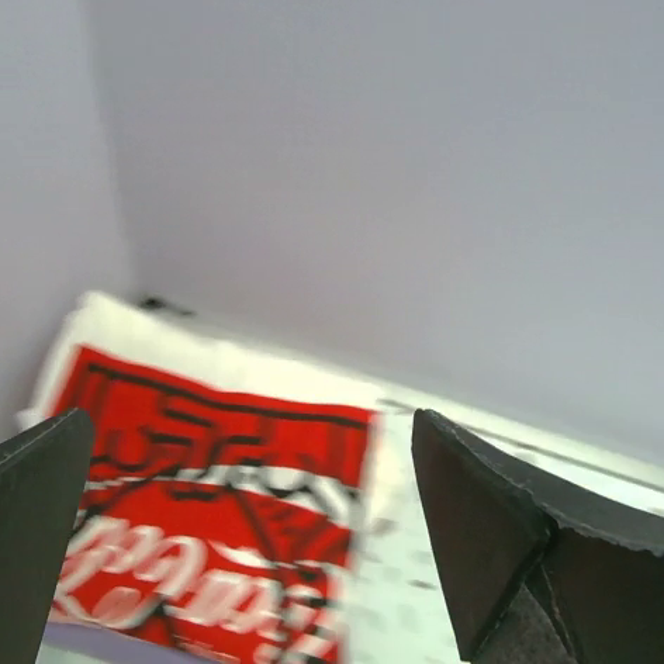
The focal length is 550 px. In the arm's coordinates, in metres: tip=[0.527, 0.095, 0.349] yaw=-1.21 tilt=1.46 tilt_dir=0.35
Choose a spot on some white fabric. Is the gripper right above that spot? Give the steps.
White fabric: at (103, 322)
Spot straight below the gripper: (238, 591)
Error right in the image ≈ -0.115 m
Error up in the image ≈ 0.194 m
Image right, in the arm's axes = (cos(yaw), sin(yaw)) = (cos(-1.21), sin(-1.21)) = (0.353, -0.936)
Image up, in the arm's axes = (-sin(yaw), cos(yaw)) = (0.936, 0.353)
Move = error right * image right + error up * image up = -0.115 * (0.353, -0.936) + 0.194 * (0.936, 0.353) = (0.141, 0.176) m
Target = tip + move = (0.527, 0.095) + (0.141, 0.176) = (0.668, 0.271) m
Distance to move = sqrt(0.141^2 + 0.176^2) = 0.226 m
Lined up (within 0.02 m)? 0.226 >= 0.02, so no
